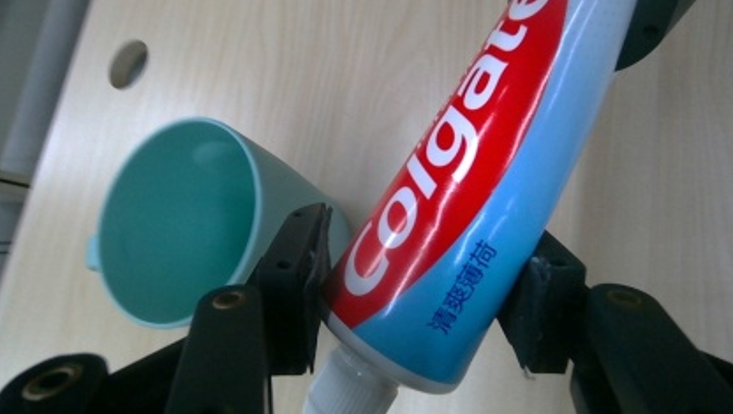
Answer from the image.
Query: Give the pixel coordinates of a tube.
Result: column 462, row 189
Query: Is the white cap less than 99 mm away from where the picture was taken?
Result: Yes
